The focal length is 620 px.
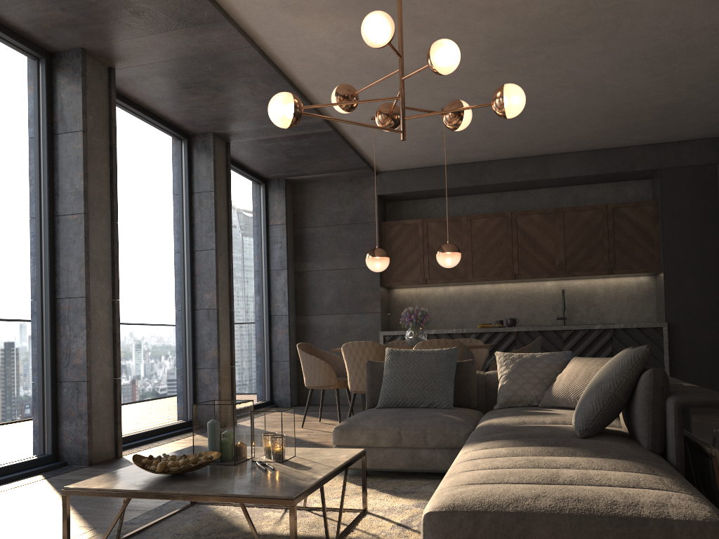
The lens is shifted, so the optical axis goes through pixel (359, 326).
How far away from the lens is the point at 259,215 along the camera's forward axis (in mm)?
8051

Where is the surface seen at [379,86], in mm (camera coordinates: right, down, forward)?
(175, -2097, 5422)

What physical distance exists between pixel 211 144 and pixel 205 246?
3.43ft

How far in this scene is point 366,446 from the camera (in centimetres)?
368

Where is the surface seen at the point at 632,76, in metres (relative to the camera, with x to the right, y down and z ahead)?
(2.35, -2.16, 5.35)

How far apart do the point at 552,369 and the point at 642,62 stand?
2.85m

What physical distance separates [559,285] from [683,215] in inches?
63.8

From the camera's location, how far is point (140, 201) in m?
5.58

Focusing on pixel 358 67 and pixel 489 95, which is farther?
pixel 489 95

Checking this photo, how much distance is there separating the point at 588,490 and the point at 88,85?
4443 mm

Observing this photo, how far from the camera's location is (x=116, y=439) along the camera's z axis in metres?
4.72

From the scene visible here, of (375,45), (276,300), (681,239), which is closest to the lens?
(375,45)

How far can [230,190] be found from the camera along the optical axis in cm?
664

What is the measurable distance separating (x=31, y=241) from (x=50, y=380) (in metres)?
0.98

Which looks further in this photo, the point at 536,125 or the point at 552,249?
the point at 552,249

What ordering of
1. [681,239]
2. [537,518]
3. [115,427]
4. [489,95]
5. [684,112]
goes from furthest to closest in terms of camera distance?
[681,239] > [684,112] > [489,95] > [115,427] > [537,518]

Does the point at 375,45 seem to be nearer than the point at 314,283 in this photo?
Yes

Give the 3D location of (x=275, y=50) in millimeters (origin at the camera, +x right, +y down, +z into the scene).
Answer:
(-637, -2091, 4705)

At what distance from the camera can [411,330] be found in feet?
19.4

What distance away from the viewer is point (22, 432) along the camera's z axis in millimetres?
4213

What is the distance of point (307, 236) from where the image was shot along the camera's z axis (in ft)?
27.6

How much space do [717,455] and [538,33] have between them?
338 cm

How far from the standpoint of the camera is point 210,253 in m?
6.29
